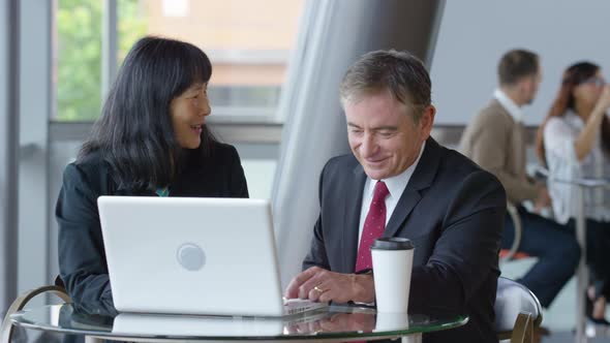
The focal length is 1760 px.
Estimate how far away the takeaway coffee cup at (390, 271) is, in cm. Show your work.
Edges: (392, 237), (392, 313)
Real span ≈ 13.7 cm
Apparent span = 313 - 237 = 76 px
Depth = focal length × real span / apparent span = 1760 × 13.7 / 76 = 317.3 cm
